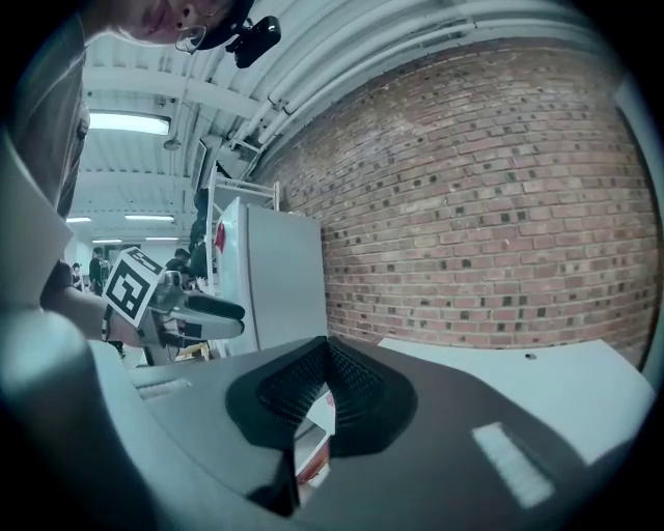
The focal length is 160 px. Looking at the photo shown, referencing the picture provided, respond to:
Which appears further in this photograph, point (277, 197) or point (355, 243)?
point (277, 197)

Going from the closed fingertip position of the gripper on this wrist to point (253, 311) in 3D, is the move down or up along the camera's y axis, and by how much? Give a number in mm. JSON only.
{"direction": "down", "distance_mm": 168}

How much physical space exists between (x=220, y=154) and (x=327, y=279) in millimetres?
1846

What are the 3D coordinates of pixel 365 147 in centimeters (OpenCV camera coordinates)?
(21.3, -70.5, 82.8)

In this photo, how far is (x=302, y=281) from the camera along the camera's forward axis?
0.88 metres

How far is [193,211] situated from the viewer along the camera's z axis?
3227mm

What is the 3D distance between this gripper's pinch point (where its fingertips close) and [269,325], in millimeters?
704

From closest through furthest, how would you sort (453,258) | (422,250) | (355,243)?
(453,258) → (422,250) → (355,243)

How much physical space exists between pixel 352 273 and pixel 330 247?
0.24m

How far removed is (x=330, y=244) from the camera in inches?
41.41

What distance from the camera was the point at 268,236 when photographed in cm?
72.3

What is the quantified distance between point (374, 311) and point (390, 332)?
0.15 meters

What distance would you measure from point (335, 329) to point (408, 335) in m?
0.50

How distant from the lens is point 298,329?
83.1 cm

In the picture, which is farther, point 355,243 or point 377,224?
point 355,243

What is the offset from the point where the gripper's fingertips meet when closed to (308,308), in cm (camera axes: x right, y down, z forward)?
(-12.5, 22.0, 79.5)

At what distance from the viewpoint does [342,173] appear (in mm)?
953

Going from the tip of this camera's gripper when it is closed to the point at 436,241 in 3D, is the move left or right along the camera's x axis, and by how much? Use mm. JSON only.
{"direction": "right", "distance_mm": 486}

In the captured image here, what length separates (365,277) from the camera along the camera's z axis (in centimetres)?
88.9

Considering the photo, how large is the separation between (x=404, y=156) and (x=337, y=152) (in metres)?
0.49

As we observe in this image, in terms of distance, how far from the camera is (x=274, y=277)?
0.74 m

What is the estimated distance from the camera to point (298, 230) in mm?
871

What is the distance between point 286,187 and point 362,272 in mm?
1093

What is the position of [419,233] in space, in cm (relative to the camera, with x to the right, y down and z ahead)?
(42.1, -13.6, 68.3)

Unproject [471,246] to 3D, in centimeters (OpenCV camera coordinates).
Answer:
(59.5, -6.8, 53.3)

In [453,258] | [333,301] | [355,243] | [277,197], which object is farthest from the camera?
[277,197]
